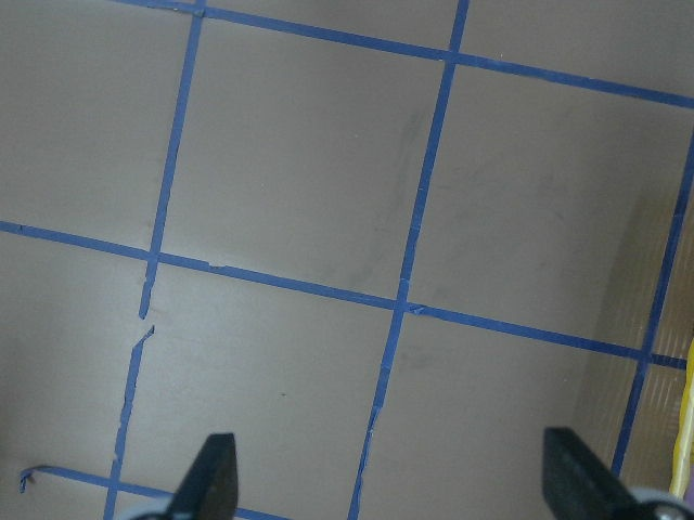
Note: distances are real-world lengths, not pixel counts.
(1) So how far is pixel (397, 406) from pixel (381, 351)?
Solution: About 2.2 in
(2) Is the gap between the camera and pixel (381, 351) smaller than 12 in? (yes/no)
Solution: No
(3) I'd like the distance from the camera to pixel (411, 372).
Solution: About 19.1 in
(4) Say the depth of pixel (493, 400).
Solution: About 19.0 in
(5) What's the depth of pixel (397, 406) in this frame?
Solution: About 19.2 in
